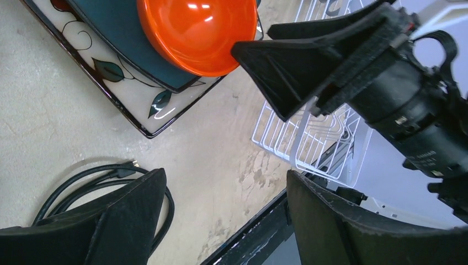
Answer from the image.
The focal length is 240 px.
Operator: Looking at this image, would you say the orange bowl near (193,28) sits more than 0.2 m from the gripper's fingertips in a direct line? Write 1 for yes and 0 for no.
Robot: 0
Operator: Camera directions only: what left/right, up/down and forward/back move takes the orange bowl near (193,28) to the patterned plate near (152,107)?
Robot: 0.047 m to the left; 0.070 m down; 0.023 m forward.
